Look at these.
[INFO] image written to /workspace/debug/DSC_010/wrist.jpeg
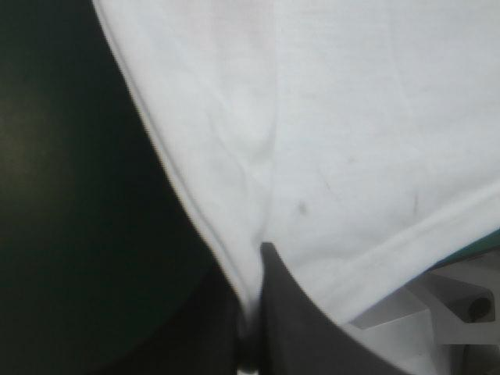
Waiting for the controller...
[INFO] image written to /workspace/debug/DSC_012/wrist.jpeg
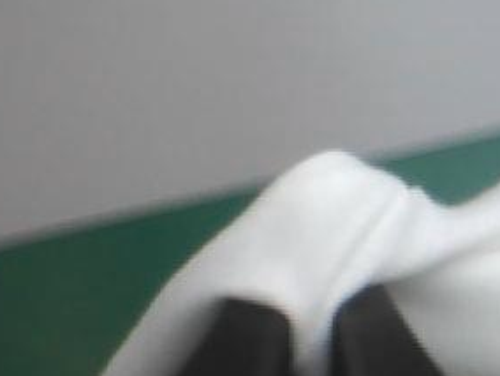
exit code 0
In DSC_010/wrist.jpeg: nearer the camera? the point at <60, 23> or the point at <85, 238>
Pretty sure it's the point at <60, 23>.

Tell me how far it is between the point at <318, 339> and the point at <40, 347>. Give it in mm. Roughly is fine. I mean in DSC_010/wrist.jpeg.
About 148 mm, straight-line.

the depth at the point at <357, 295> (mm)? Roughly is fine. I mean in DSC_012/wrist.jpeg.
Close to 104 mm.

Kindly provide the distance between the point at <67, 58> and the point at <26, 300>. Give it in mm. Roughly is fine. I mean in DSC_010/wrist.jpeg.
I get 100 mm.

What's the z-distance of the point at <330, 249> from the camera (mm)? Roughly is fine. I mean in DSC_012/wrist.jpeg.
It's 113 mm away.

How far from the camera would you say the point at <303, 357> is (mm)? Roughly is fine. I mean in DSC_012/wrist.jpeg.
About 108 mm.

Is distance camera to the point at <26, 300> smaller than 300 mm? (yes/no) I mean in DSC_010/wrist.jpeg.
yes

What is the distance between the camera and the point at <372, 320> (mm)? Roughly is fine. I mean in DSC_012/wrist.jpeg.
Somewhere near 98 mm.

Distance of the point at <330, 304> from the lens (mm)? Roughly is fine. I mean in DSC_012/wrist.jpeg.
Somewhere near 105 mm.

